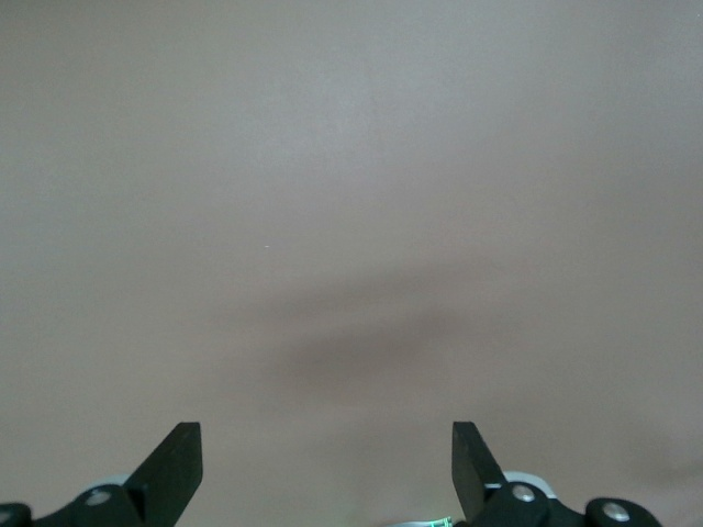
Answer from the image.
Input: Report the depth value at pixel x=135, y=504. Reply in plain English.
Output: The photo places pixel x=135, y=504 at a depth of 110 mm.
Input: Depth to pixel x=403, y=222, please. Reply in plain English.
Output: Relative to the camera, pixel x=403, y=222 sits at a depth of 565 mm.
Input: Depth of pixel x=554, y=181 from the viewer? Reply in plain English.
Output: From where the picture was taken, pixel x=554, y=181 is about 556 mm away.
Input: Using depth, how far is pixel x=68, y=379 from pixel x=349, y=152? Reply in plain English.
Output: Measured point to point, pixel x=68, y=379 and pixel x=349, y=152 are 510 mm apart.
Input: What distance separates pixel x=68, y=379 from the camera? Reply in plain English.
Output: Relative to the camera, pixel x=68, y=379 sits at a depth of 603 mm.
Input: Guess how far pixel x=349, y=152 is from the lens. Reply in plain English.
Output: The distance from the camera to pixel x=349, y=152 is 547 mm.
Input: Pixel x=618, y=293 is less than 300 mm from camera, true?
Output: no
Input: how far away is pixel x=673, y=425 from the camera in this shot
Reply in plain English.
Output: In camera coordinates, pixel x=673, y=425 has a depth of 626 mm.
